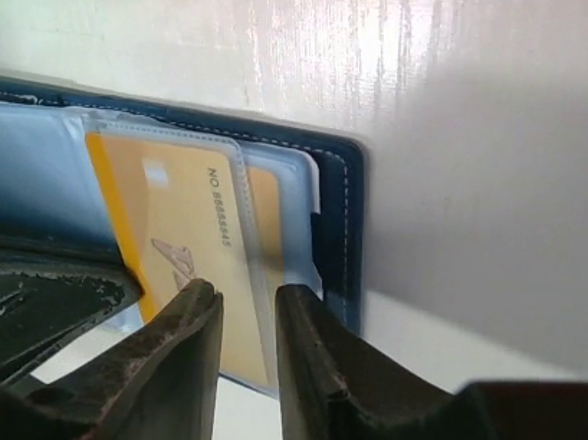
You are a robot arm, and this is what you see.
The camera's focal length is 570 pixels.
- Going by the photo, to move the card holder seen at 338,157 to where the thin tan credit card seen at 168,193 is, would you go right or left?
- left
- Would advancing the gripper 0.51 in along its pointing direction carry the fingertips beyond the point level with the thin tan credit card seen at 168,193? Reply YES or NO.
- NO
